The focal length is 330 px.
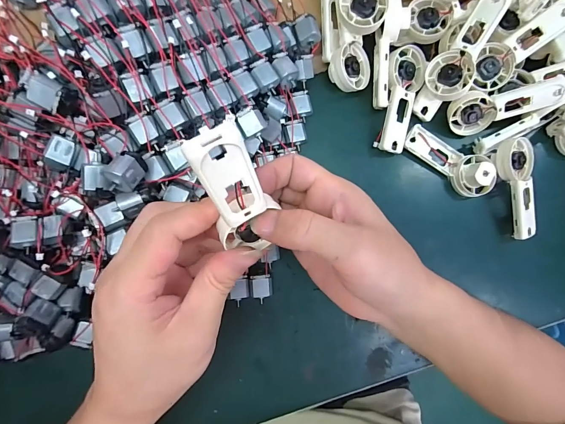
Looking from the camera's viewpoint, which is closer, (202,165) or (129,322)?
(202,165)

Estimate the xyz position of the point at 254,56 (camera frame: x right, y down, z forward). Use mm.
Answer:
(-21, -123, 264)

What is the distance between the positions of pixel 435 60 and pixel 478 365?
9.86 inches

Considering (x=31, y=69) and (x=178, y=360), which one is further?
(x=31, y=69)

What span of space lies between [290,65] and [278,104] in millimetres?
34

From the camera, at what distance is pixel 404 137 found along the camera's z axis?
0.298m

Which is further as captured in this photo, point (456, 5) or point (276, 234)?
point (456, 5)

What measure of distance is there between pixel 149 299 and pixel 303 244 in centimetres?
8.3

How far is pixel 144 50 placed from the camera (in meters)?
0.233

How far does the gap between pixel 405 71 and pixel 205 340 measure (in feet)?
0.886

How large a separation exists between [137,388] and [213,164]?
0.418 ft

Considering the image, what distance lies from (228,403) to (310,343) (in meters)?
0.088

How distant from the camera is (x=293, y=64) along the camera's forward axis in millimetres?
274

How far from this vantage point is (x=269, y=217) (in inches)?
7.21

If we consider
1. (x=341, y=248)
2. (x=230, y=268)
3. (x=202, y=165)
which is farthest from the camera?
(x=230, y=268)

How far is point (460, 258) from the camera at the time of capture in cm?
32.0

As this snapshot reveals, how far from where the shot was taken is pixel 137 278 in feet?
0.562

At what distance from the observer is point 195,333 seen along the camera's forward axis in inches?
7.29

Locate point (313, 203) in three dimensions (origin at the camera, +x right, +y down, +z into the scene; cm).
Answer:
(2.0, -0.5, 20.9)

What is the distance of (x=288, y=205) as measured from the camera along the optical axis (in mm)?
237

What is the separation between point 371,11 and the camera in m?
0.261

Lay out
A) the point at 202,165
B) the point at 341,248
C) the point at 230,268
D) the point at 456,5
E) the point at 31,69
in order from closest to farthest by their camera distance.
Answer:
1. the point at 202,165
2. the point at 341,248
3. the point at 230,268
4. the point at 31,69
5. the point at 456,5

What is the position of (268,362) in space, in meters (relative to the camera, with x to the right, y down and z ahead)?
(-0.012, 0.135, 0.299)
